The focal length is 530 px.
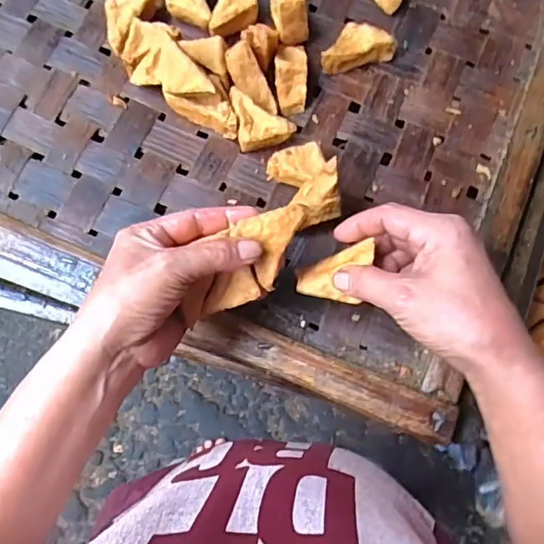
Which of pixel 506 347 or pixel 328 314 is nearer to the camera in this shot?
pixel 506 347

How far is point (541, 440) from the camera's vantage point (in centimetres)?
31.3

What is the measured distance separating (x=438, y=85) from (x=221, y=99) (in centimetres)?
21.1

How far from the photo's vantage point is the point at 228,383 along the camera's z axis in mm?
1329

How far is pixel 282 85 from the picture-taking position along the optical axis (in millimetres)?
509

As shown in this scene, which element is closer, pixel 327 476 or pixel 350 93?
pixel 327 476

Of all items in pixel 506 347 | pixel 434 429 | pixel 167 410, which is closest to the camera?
pixel 506 347

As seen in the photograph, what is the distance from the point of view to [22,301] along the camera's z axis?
59.2 centimetres

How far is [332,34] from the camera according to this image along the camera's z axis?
21.34 inches

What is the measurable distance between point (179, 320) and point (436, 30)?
1.294ft

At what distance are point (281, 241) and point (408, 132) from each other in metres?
0.21

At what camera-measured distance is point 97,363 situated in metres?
0.33

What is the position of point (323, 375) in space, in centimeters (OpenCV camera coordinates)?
(4.2, 8.4, 43.4)

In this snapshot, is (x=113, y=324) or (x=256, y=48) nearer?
(x=113, y=324)

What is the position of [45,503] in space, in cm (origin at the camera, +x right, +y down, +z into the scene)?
(-14.0, 14.3, 33.0)

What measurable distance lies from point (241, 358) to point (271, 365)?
26 mm

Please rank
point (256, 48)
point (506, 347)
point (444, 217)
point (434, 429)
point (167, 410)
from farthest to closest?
point (167, 410) → point (256, 48) → point (434, 429) → point (444, 217) → point (506, 347)

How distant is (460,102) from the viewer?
1.690ft

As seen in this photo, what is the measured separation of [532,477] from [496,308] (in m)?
0.10

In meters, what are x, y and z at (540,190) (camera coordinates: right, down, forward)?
(0.254, -0.077, 0.505)

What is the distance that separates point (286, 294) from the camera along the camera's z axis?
460 millimetres

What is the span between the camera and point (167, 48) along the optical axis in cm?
47.6

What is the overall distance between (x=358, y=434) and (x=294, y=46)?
101.3 centimetres
